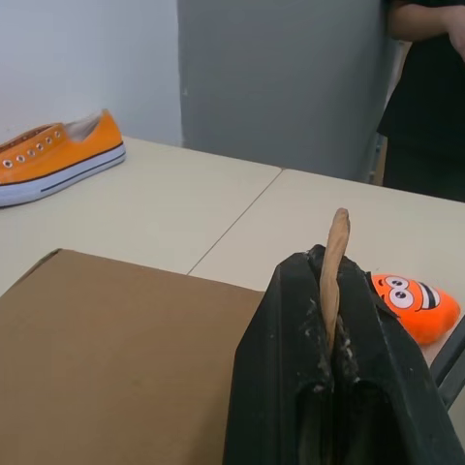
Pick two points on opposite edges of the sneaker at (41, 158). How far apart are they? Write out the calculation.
Actual size ~ 8.8 cm
Edges: (31, 131), (55, 192)
Size in pixels = sqrt((55 - 31)**2 + (192 - 131)**2) = 66 px
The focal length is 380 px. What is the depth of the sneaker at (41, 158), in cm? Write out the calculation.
Distance from the camera = focal length * actual size / size in pixels = 380 * 8.8 / 66 = 50.7 cm
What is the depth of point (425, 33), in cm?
82.1
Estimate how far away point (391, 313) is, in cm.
6.7
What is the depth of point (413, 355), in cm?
6.1
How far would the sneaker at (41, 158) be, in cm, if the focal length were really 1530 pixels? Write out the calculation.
Distance from the camera = focal length * actual size / size in pixels = 1530 * 8.8 / 66 = 204.0 cm
